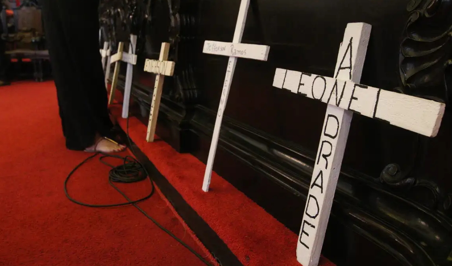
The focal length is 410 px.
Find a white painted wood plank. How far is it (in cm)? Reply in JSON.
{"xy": [366, 101], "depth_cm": 92.5}
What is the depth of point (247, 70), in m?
1.339
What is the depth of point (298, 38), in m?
1.140
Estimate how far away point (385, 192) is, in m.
0.994
